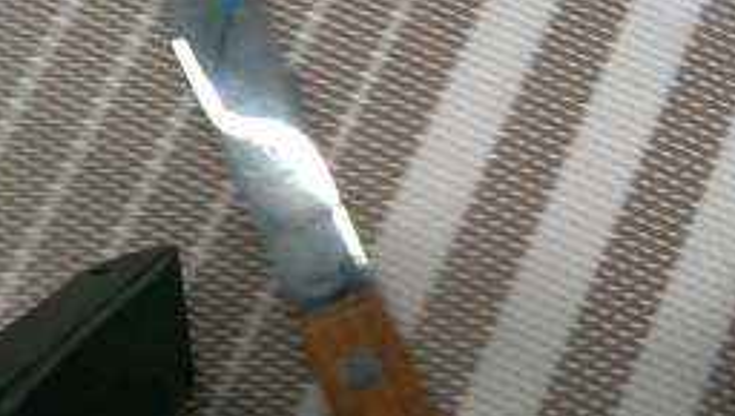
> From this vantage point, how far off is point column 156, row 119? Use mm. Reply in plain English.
Along the camera's viewing axis, point column 156, row 119 is 107 millimetres out.
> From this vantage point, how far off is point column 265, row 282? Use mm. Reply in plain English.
Along the camera's viewing axis, point column 265, row 282 is 100 millimetres out.
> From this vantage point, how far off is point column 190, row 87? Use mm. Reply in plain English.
Along the camera's viewing axis, point column 190, row 87 is 107 millimetres out.
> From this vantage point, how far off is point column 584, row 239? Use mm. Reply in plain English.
Along the camera's viewing axis, point column 584, row 239 is 96 millimetres out.
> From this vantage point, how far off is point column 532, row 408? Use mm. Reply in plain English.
Along the camera's viewing axis, point column 532, row 408 is 93 millimetres out.
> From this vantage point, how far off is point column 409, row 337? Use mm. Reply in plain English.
Along the camera's viewing axis, point column 409, row 337 is 96 millimetres out.
